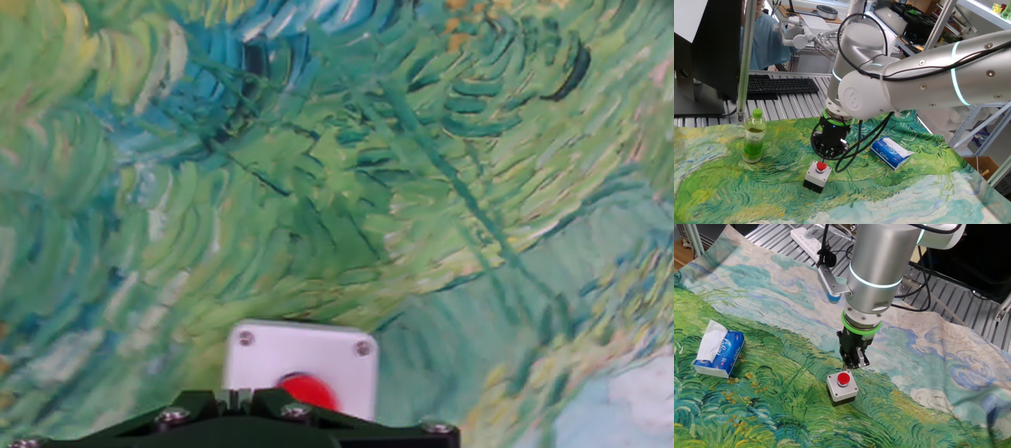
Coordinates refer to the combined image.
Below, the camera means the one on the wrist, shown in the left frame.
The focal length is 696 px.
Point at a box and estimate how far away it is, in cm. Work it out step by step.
Position in the image: (283, 353)
Edges: (228, 344), (376, 378)
Apparent span = √((376 - 228)² + (378 - 344)²) = 152 px
Real span ≈ 7.4 cm
Distance = focal length · real span / apparent span = 696 · 7.4 / 152 = 33.9 cm
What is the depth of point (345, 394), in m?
0.343
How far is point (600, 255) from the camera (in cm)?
41.2
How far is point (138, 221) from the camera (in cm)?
41.8
